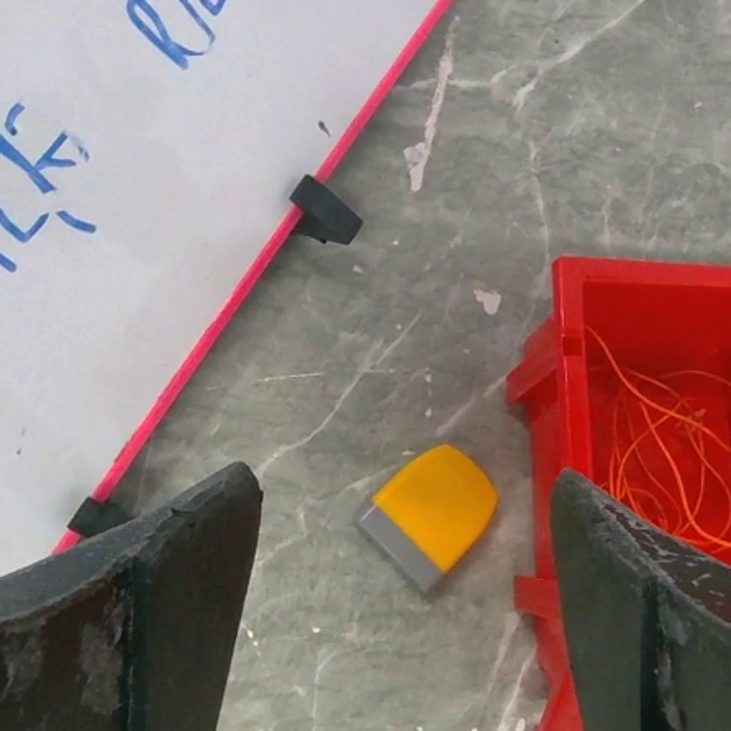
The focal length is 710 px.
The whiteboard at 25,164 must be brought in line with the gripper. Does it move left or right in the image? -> right
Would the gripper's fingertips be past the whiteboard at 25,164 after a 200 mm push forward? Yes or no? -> Yes
